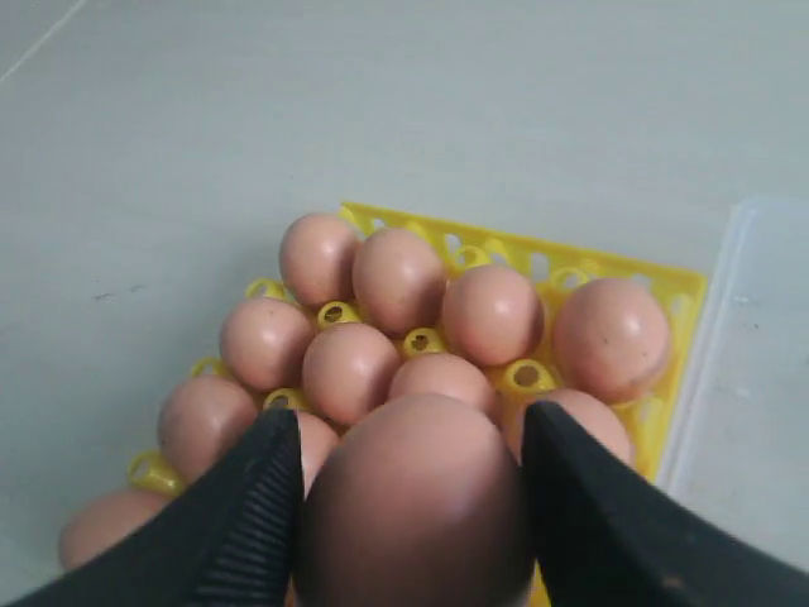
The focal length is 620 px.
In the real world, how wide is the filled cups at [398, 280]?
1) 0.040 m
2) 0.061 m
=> 1
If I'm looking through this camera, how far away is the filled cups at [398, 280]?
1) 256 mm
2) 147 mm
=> 1
